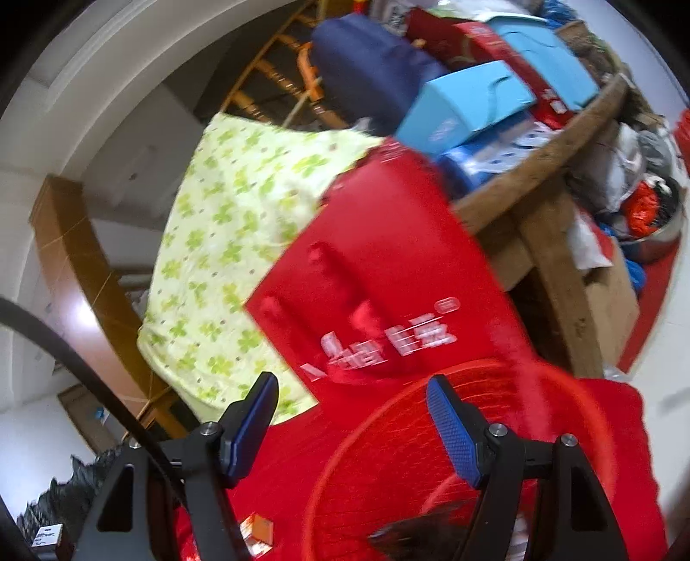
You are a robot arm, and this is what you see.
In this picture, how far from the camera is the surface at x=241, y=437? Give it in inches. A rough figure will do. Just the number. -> 3
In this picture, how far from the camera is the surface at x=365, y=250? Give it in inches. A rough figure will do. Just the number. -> 9
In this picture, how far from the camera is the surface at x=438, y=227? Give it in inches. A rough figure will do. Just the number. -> 8
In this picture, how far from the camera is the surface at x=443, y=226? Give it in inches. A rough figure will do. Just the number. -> 8
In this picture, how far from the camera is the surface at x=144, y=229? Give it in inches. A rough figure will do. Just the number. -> 96
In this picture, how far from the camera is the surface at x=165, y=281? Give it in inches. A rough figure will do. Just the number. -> 43
